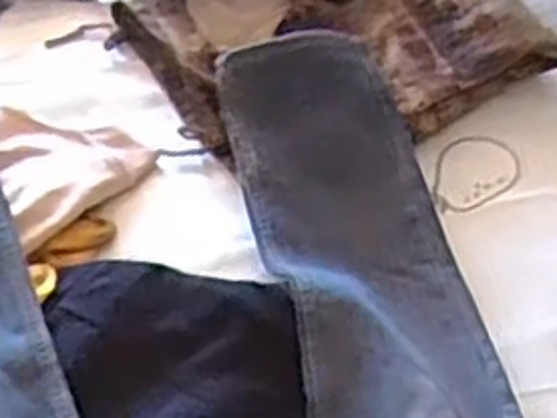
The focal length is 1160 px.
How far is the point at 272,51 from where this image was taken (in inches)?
45.38

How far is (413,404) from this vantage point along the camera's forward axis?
89.9 cm

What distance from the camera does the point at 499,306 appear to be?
1053 millimetres

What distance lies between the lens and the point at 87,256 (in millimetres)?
1055

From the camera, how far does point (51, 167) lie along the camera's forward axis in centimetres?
108.1

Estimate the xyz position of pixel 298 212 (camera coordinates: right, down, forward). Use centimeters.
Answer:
(1.9, 0.3, 107.3)

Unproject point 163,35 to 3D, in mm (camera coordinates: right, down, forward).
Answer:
(-117, -177, 1197)

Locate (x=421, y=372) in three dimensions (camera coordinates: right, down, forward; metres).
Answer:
(0.114, 0.131, 0.919)

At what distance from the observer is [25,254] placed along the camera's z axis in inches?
39.83

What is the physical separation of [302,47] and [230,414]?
40.1cm

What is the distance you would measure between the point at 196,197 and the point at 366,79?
0.689ft

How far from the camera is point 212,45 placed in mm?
1209

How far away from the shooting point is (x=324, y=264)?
1.03 metres

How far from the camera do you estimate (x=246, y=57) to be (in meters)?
1.15
